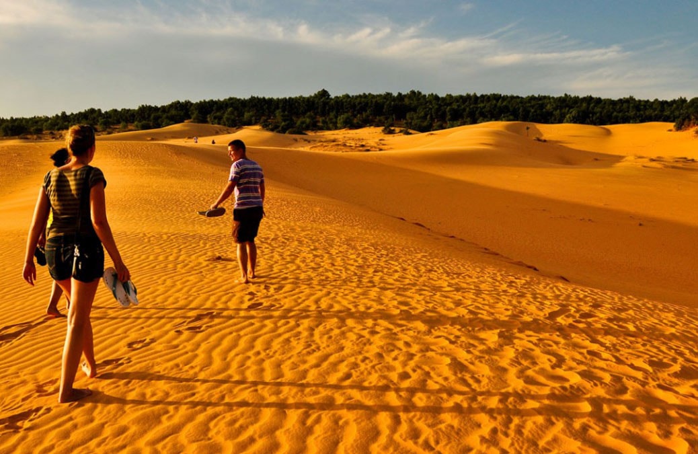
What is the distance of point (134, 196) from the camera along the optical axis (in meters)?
15.5

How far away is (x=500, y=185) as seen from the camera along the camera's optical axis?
2427 cm

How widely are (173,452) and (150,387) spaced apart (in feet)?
3.09

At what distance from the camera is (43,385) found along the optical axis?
3.97m

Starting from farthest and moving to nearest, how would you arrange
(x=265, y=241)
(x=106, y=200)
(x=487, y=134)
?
(x=487, y=134)
(x=106, y=200)
(x=265, y=241)

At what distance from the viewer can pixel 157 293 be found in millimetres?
6516

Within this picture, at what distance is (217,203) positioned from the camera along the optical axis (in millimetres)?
6207

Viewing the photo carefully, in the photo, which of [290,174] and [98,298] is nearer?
[98,298]

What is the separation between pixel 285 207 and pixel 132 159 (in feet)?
44.1

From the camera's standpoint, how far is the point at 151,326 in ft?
17.3

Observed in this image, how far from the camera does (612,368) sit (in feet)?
13.9

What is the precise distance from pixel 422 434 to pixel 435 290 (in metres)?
3.61

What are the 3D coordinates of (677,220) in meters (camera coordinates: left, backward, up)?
(-12.45, -17.28, 0.25)

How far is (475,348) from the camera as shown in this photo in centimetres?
458

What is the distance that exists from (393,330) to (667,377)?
2.57 meters

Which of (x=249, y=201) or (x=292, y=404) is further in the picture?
(x=249, y=201)

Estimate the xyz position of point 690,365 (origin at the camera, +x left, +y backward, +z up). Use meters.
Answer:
(-3.35, -4.47, -1.36)

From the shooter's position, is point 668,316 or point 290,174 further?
point 290,174

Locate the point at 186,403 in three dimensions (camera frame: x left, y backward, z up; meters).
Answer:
(1.29, -3.63, -1.40)

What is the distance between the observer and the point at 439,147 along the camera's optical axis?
37.4 m

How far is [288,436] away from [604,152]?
56.6 m

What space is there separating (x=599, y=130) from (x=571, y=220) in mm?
57149

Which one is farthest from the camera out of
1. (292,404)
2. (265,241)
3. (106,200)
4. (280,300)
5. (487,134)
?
(487,134)
